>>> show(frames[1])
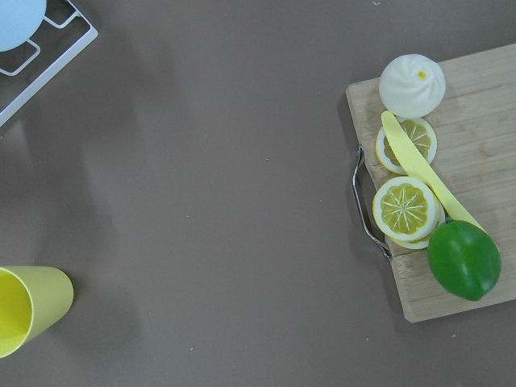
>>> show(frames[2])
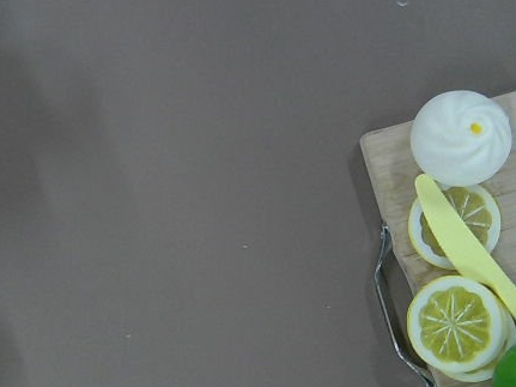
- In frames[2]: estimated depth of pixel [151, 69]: 0.397 metres.
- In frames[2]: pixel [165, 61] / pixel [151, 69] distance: 0.012 metres.
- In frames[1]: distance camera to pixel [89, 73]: 0.410 metres.
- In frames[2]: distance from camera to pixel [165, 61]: 0.398 metres.
